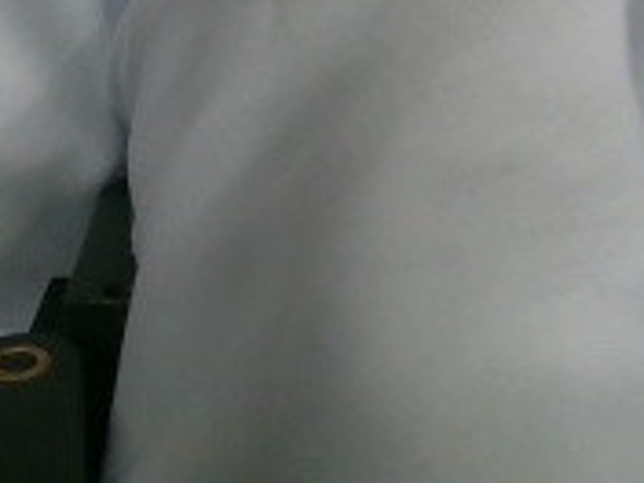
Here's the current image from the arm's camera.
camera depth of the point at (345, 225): 2.7 inches
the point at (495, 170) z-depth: 2.7 inches
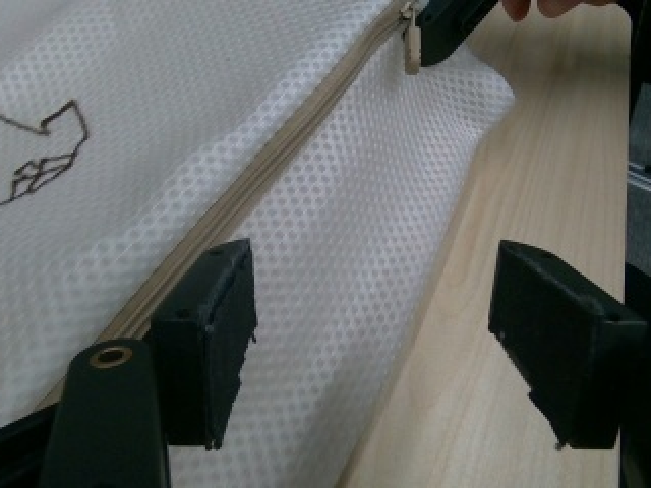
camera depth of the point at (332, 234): 6.3 inches
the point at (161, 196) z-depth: 4.3 inches
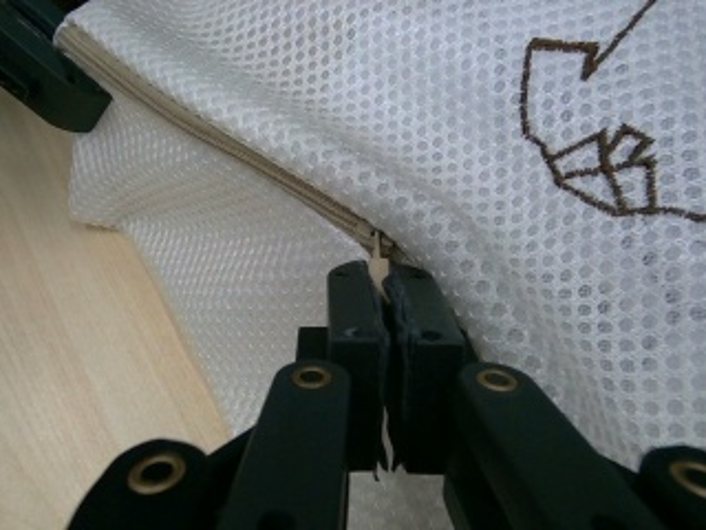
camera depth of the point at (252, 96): 4.7 inches
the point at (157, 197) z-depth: 6.3 inches
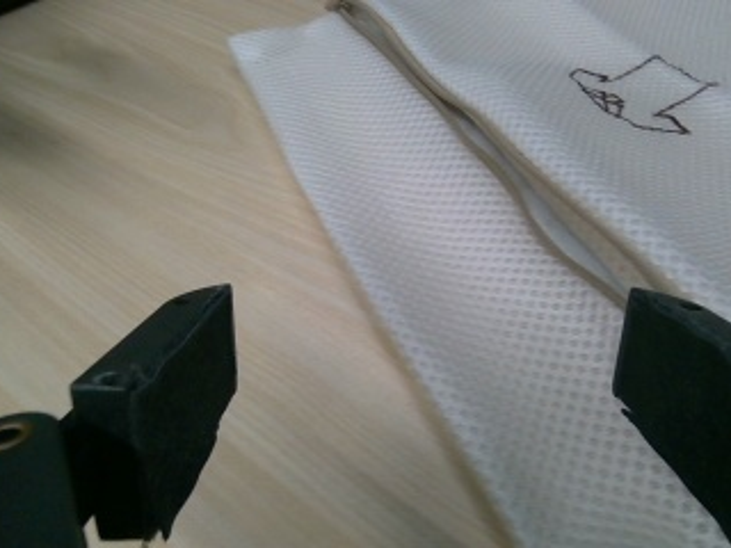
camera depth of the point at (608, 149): 7.3 inches
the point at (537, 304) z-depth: 6.1 inches
